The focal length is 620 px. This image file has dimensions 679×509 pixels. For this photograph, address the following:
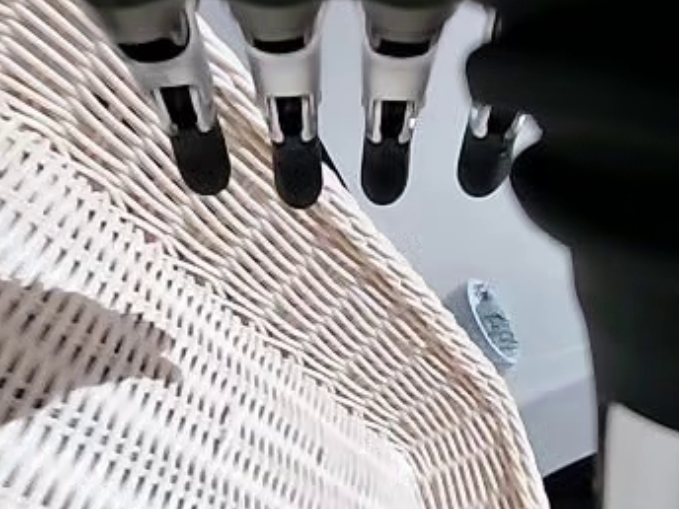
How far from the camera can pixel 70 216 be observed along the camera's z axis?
0.686 ft

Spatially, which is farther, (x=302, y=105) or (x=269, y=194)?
(x=269, y=194)

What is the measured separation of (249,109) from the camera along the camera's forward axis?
0.756ft

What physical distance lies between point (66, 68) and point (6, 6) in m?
0.022

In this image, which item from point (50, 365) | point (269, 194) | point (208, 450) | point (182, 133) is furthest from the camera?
point (269, 194)

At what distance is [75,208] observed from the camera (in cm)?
21.2

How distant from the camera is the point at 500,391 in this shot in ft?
1.007

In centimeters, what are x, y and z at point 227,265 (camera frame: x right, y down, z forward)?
(-4.5, 0.5, 25.2)

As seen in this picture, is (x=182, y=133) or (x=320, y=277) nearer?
(x=182, y=133)

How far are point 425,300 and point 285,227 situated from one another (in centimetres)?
7.3

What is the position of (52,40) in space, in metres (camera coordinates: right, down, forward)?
(-0.091, -0.066, 0.207)

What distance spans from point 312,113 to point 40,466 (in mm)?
114

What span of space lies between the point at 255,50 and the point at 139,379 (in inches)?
4.82

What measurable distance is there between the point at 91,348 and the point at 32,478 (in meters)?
0.048

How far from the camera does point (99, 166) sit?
8.87 inches

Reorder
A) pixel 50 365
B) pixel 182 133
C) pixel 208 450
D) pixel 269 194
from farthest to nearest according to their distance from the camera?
1. pixel 269 194
2. pixel 208 450
3. pixel 50 365
4. pixel 182 133

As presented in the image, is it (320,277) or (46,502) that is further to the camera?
(320,277)

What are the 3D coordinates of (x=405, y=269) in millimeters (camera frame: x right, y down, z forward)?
(28, 7, 271)

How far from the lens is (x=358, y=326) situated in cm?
27.8

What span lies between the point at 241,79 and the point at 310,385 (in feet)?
0.425

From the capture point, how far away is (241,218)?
0.245 m

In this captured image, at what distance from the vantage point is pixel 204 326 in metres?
0.237

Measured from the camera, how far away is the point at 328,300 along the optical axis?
0.269 meters
